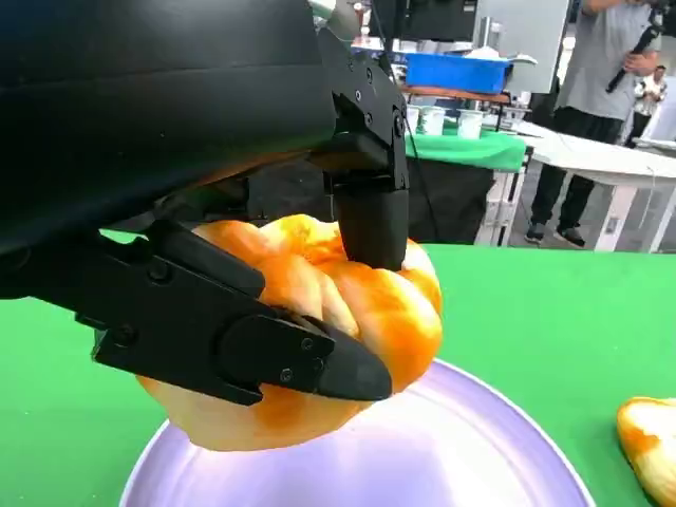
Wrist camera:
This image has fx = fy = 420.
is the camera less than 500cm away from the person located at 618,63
yes
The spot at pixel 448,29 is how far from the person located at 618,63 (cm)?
109.2
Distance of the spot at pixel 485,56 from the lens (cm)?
98.0
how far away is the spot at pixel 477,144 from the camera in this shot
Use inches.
36.6
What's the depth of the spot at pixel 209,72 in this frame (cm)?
6.7
